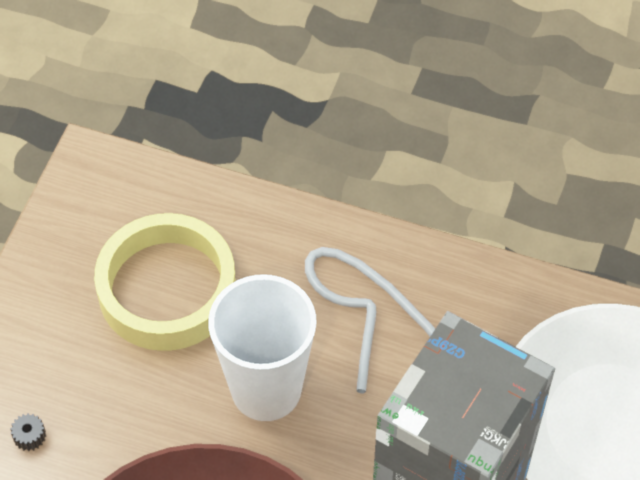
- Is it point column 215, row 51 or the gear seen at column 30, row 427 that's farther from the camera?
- Point column 215, row 51.
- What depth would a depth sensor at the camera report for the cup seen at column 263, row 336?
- 106.6 cm.
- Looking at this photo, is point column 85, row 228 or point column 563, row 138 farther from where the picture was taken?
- Point column 563, row 138.
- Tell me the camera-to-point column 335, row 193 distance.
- 213.8 cm.
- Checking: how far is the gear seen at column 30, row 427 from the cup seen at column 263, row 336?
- 16.1 cm.
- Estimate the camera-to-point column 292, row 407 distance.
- 106.7 cm.
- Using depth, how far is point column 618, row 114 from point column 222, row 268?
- 121.5 cm.
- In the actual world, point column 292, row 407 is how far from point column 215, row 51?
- 125.7 cm.
